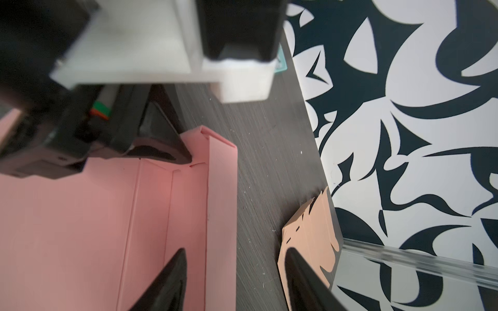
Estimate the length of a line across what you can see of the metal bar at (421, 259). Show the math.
Real size ≈ 5.6 cm
Opposite edges: (419, 271), (423, 252)
Apparent size = sqrt((423 - 419)^2 + (271 - 252)^2) = 19 px
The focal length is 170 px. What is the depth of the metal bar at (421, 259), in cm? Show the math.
Distance = focal length * real size / apparent size = 170 * 5.6 / 19 = 50.1 cm
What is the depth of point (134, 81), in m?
0.072
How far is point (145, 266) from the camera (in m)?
0.183
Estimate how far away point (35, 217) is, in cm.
13.4
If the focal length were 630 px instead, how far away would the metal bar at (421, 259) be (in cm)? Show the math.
Distance = focal length * real size / apparent size = 630 * 5.6 / 19 = 185.7 cm
